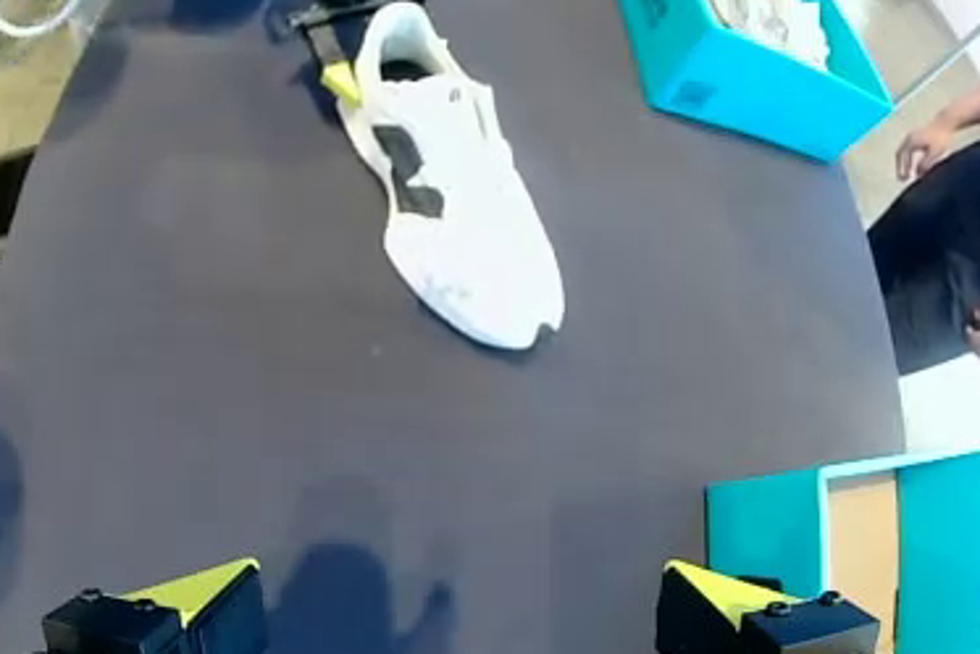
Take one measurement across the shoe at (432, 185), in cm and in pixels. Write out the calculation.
Actual span ≈ 10.1 cm
Edge pixels: (388, 202), (511, 155)
Span in pixels = √((511 - 388)² + (202 - 155)²) = 132 px
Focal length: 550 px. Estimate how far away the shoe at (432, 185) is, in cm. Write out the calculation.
Distance = focal length · actual span / span in pixels = 550 · 10.1 / 132 = 42.1 cm
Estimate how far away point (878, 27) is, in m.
2.053
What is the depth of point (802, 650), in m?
0.065
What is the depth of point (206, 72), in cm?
45.4
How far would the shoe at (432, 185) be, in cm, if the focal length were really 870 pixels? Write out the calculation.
Distance = focal length · actual span / span in pixels = 870 · 10.1 / 132 = 66.6 cm
